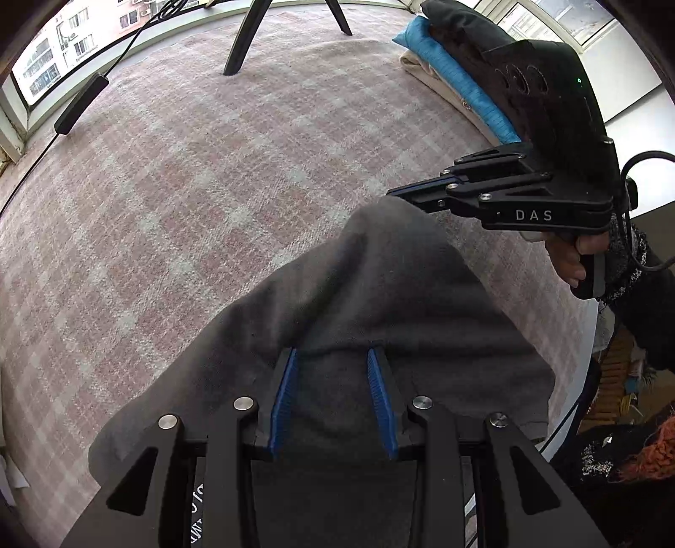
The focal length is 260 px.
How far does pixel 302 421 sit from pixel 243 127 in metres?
0.20

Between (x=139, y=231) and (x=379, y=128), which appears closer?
(x=139, y=231)

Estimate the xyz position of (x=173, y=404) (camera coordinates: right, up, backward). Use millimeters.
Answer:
(-82, -61, -104)

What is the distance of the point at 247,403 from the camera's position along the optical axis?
7.5cm

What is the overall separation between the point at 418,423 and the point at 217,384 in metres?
0.10

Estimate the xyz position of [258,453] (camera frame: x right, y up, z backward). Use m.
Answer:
(-0.022, -0.048, -0.061)

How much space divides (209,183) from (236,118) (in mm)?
65

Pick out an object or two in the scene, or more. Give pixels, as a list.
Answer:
- grey garment (380, 321)

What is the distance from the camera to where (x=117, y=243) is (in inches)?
4.72

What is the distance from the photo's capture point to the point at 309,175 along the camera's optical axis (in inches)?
6.51

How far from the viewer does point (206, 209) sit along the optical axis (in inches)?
5.57

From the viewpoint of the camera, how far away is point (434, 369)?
0.440ft

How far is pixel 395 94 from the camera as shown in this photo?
0.22 meters

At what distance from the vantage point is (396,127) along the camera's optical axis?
204 millimetres

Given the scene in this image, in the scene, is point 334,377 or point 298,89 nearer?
point 334,377

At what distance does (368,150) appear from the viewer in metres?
0.19

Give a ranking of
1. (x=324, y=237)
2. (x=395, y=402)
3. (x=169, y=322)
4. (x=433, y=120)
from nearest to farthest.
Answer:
(x=395, y=402) → (x=169, y=322) → (x=324, y=237) → (x=433, y=120)

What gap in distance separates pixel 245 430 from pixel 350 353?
70 mm
